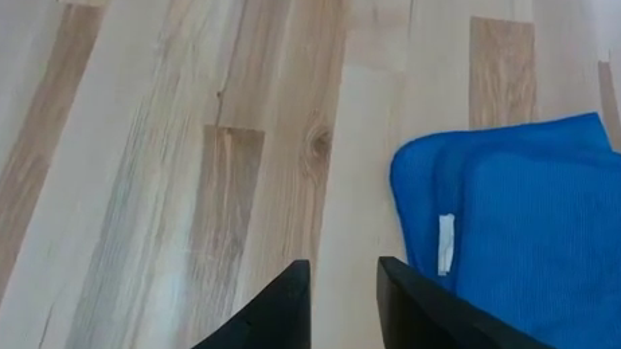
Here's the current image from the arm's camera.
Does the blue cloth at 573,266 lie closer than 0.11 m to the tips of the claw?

No.

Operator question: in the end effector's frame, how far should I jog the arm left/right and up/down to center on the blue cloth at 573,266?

0.144 m to the right; 0.063 m down.

